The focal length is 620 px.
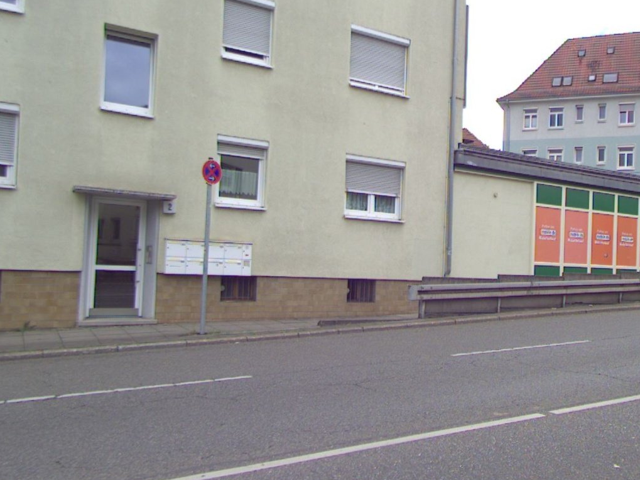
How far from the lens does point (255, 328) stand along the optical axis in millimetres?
11129

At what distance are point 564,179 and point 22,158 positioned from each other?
44.3 feet

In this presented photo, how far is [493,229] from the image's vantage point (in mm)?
16184

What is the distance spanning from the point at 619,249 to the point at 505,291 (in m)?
6.80

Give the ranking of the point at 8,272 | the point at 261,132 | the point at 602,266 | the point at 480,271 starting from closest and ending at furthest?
the point at 8,272, the point at 261,132, the point at 480,271, the point at 602,266

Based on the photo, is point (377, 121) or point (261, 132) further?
point (377, 121)

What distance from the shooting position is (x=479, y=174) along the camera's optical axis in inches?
628

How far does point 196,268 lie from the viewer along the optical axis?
12.5 metres

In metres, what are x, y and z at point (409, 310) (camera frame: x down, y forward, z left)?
(1.60, 14.39, -2.11)

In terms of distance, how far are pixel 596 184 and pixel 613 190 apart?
79 centimetres

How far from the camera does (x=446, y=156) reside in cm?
1539

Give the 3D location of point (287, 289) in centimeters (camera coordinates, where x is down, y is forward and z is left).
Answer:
(102, 1357, 66)

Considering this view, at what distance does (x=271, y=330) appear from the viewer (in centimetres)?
1103

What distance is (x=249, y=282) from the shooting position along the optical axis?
44.1 ft

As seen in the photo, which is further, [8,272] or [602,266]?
[602,266]

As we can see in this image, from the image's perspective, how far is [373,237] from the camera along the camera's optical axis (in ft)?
47.5

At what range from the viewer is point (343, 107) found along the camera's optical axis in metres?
14.2

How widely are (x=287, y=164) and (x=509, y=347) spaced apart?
6562 mm

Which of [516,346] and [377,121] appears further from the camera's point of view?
[377,121]

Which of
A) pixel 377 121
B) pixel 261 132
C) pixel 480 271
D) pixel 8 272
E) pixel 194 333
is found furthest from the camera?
pixel 480 271

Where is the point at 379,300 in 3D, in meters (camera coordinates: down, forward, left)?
(1.36, 14.57, -1.41)

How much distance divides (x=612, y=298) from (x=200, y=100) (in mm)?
11193

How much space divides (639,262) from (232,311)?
525 inches
